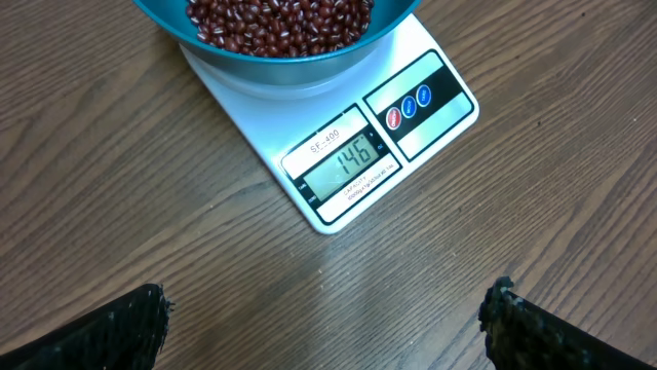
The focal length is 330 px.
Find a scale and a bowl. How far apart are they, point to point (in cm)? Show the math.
Scale: pixel (343, 133), depth ≈ 22.6 cm
Bowl: pixel (270, 71), depth ≈ 15.6 cm
Gap across the image ≈ 4.1 cm
Depth gap = 22.6 - 15.6 = 7.0 cm
Distance = √(gap across the image² + depth gap²) = √(4.1² + 7.0²) = 8.1 cm
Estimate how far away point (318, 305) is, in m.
0.227
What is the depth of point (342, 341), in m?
0.225
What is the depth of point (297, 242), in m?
0.232
